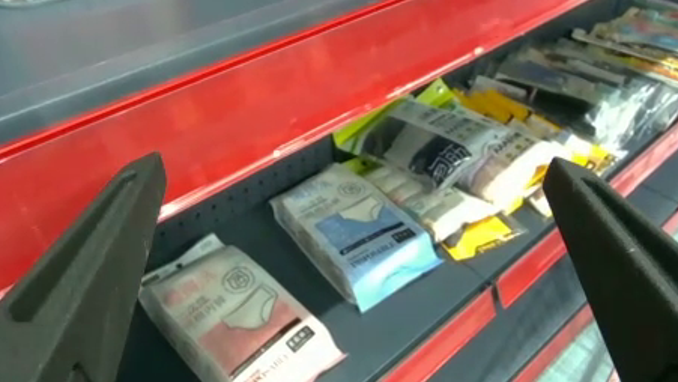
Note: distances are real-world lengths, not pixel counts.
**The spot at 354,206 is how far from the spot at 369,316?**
14.3 centimeters

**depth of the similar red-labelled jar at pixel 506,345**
Not found

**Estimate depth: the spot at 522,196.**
68.7 centimeters

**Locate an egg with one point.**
Not in this picture

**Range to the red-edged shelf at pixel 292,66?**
18.9 centimeters

